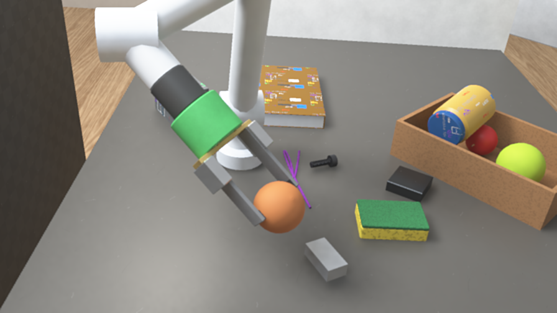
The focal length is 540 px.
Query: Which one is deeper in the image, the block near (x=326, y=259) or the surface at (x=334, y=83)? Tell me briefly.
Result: That would be the surface at (x=334, y=83).
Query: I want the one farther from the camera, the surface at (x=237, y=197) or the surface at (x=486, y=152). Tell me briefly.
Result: The surface at (x=486, y=152) is deeper.
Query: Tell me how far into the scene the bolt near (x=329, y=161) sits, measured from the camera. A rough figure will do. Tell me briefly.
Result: It's 100 cm away.
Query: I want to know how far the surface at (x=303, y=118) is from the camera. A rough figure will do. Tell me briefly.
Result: It's about 112 cm away.
